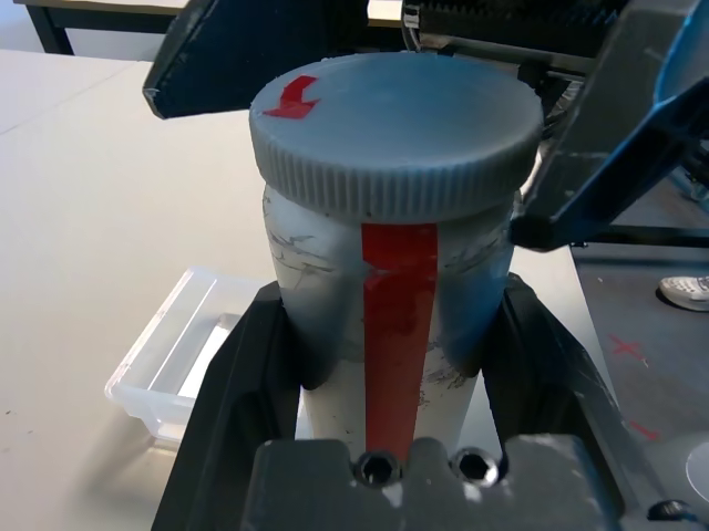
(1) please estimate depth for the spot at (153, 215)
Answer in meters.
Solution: Roughly 0.373 meters from the viewpoint.
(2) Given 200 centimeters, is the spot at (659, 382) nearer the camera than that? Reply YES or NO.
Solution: YES
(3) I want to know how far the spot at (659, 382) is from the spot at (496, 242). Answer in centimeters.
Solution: 130.7 centimeters
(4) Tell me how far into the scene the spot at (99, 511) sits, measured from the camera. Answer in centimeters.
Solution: Estimated at 19.4 centimeters.
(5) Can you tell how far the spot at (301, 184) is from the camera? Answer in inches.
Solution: 2.7 inches.
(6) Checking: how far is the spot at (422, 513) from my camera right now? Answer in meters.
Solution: The spot at (422, 513) sits about 0.054 meters away.
